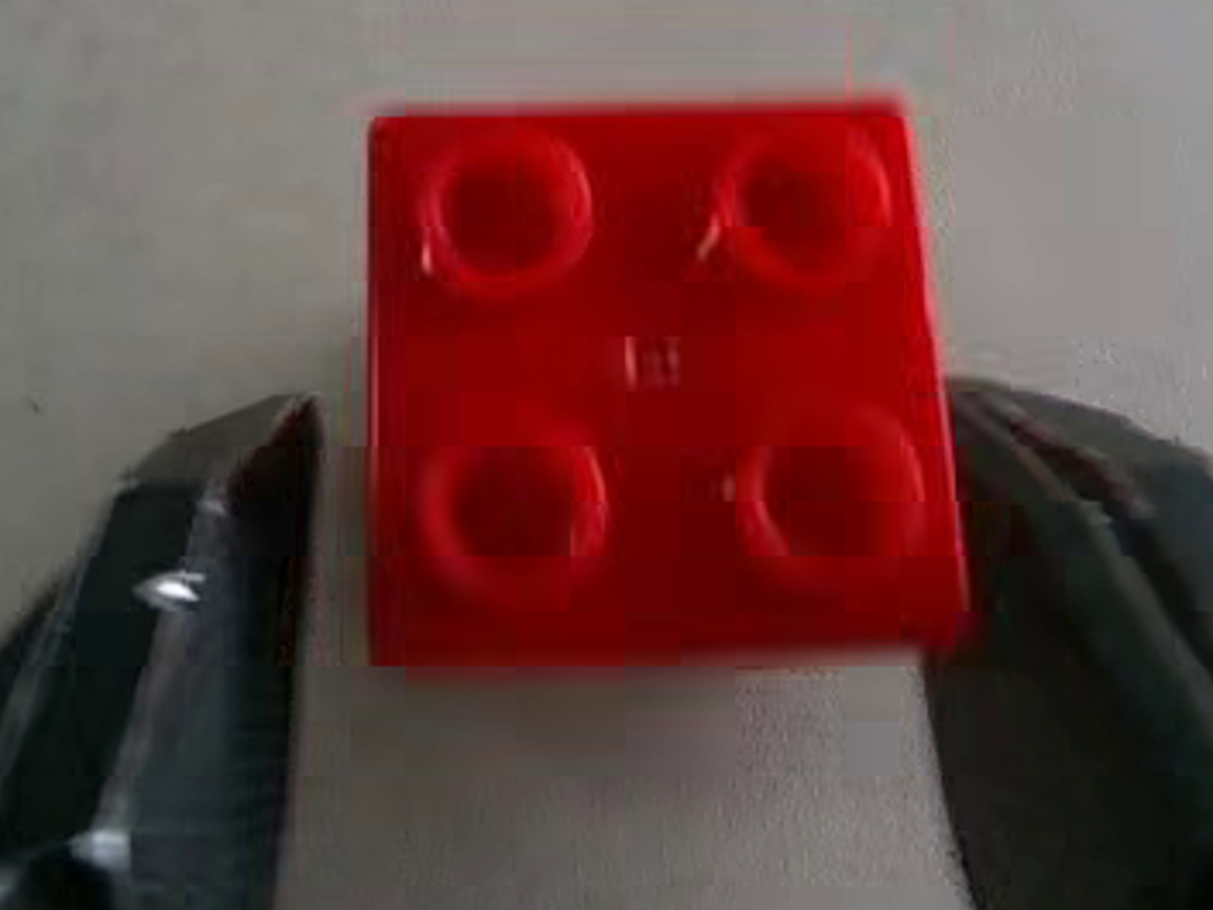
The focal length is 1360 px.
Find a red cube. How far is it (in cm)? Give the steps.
Location: (664, 427)
Edges: (373, 391), (939, 377)
Span in the image = √((939 - 373)² + (391 - 377)²) = 566 px
True span ≈ 3.3 cm
Depth = focal length · true span / span in the image = 1360 · 3.3 / 566 = 7.9 cm
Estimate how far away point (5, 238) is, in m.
0.12
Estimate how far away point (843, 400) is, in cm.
7.7
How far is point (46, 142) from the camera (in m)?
0.12
